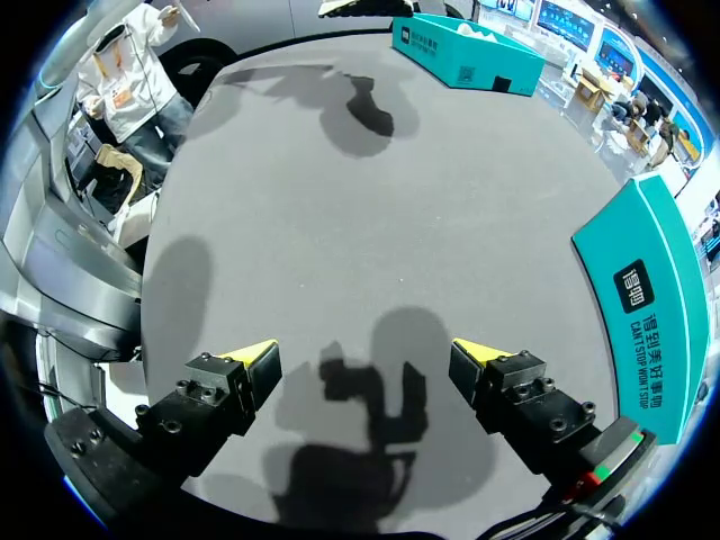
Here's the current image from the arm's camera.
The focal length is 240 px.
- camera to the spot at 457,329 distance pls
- Approximately 20.9 centimeters.
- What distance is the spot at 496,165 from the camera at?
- Approximately 29.9 centimeters.
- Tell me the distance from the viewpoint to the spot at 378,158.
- Approximately 30.3 centimeters.
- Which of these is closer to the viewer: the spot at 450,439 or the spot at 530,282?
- The spot at 450,439.
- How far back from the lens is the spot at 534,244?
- Approximately 24.4 centimeters.
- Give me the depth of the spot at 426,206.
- Approximately 26.8 centimeters.
